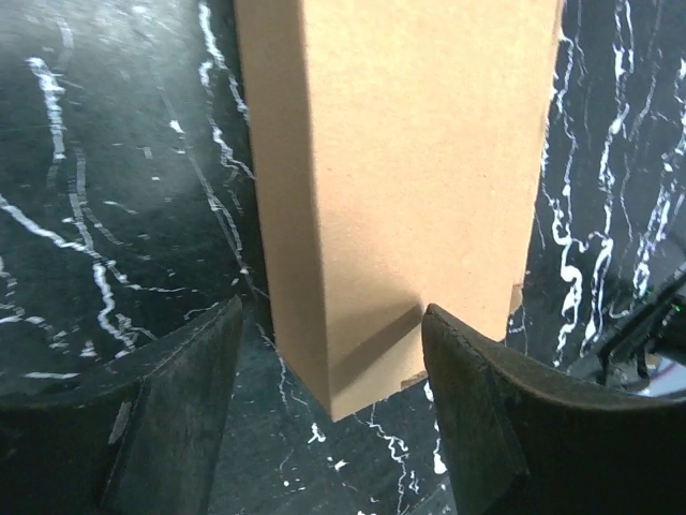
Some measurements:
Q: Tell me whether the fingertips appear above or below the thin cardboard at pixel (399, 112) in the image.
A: The fingertips appear below the thin cardboard at pixel (399, 112) in the image.
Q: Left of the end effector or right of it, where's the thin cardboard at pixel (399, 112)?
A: Confirmed: right.
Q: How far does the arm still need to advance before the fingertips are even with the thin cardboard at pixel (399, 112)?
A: 2.6 cm along the approach axis.
